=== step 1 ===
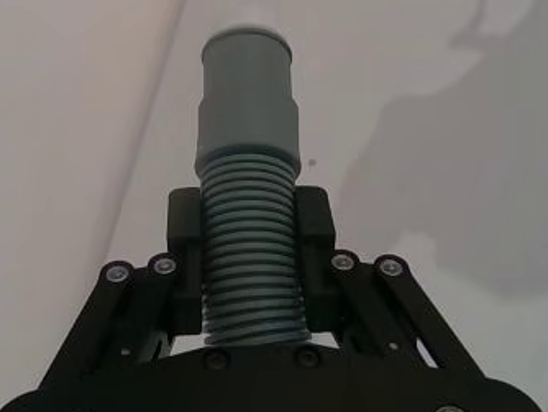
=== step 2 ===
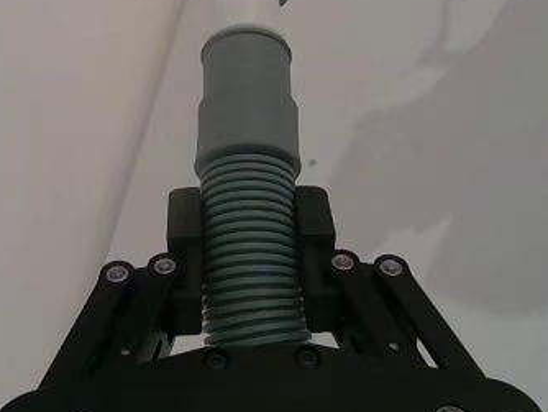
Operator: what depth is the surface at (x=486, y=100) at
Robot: Approximately 31.3 centimeters.
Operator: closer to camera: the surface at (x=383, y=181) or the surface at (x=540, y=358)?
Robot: The surface at (x=540, y=358) sits closer.
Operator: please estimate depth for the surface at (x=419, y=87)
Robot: 33.8 centimeters or so.
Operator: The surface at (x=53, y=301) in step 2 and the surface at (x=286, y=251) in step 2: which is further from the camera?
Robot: The surface at (x=53, y=301) in step 2 is the farther one.
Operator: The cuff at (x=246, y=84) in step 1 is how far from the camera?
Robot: Roughly 15.2 centimeters.
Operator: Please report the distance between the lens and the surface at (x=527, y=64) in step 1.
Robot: About 31.1 centimeters from the camera.
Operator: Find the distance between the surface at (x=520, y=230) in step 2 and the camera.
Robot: About 27.7 centimeters.
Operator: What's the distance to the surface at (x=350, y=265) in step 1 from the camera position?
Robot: Maybe 13.8 centimeters.
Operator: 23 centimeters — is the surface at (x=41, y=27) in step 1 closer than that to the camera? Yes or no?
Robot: No.
